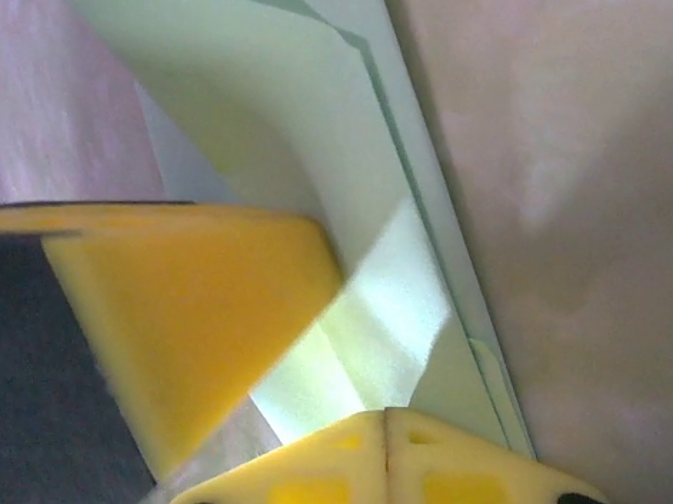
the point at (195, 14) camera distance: 10.7 cm
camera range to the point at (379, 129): 7.8 cm
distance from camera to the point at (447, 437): 8.0 cm
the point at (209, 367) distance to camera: 7.9 cm
